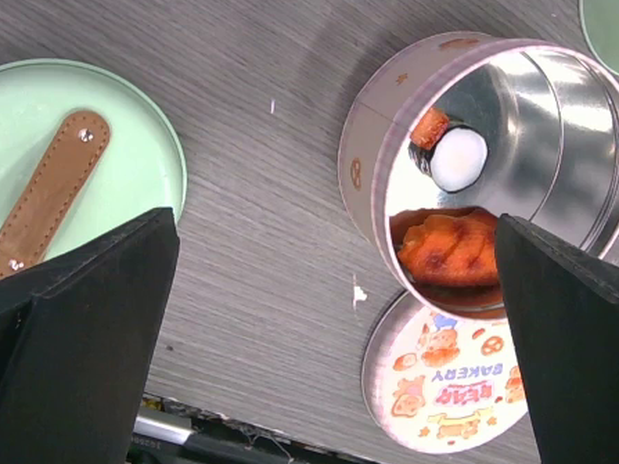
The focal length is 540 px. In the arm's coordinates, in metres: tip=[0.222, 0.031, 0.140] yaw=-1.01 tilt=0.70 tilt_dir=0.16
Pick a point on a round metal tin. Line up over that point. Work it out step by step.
Round metal tin: pixel (442, 373)
Spot straight below the gripper: (255, 131)
Error right in the picture ≈ 0.108 m
Error up in the picture ≈ -0.155 m
Picture right, in the arm's axes = (cos(yaw), sin(yaw)) = (cos(-1.01), sin(-1.01)) = (0.532, -0.847)
Picture up, in the arm's axes = (-sin(yaw), cos(yaw)) = (0.847, 0.532)
Move = error right × picture right + error up × picture up = 0.108 × (0.532, -0.847) + (-0.155) × (0.847, 0.532) = (-0.074, -0.174) m
Goal = tip + move = (0.222, 0.031) + (-0.074, -0.174) = (0.148, -0.143) m
Length of the move = √((-0.074)² + (-0.174)²) = 0.189 m
Lined up already (within 0.02 m)? 0.189 ≥ 0.02, so no
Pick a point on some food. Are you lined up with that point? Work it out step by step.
Food: pixel (447, 251)
Spot straight below the gripper: (255, 131)
Error right in the picture ≈ 0.093 m
Error up in the picture ≈ -0.062 m
Picture right, in the arm's axes = (cos(yaw), sin(yaw)) = (cos(-1.01), sin(-1.01)) = (0.532, -0.847)
Picture up, in the arm's axes = (-sin(yaw), cos(yaw)) = (0.847, 0.532)
Move = error right × picture right + error up × picture up = 0.093 × (0.532, -0.847) + (-0.062) × (0.847, 0.532) = (-0.003, -0.112) m
Goal = tip + move = (0.222, 0.031) + (-0.003, -0.112) = (0.219, -0.081) m
Length of the move = √((-0.003)² + (-0.112)²) = 0.112 m
Lined up (within 0.02 m)? 0.112 ≥ 0.02, so no
